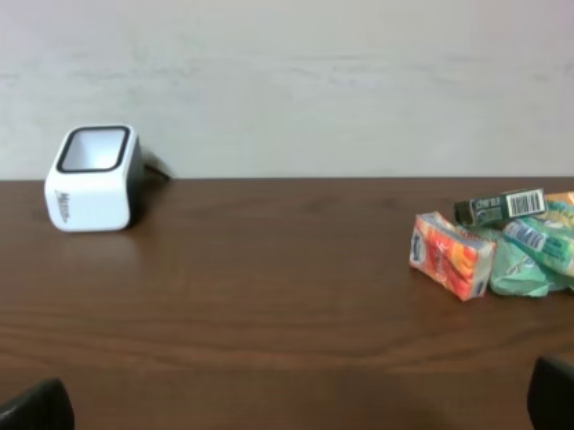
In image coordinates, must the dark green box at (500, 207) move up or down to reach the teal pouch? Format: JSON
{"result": "down"}

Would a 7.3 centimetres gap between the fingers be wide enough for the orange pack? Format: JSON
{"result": true}

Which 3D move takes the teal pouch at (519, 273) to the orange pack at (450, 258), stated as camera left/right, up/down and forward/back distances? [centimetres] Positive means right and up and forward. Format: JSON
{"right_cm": -5.8, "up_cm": 1.3, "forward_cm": 0.0}

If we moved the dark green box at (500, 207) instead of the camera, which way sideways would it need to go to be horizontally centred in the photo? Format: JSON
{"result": "left"}

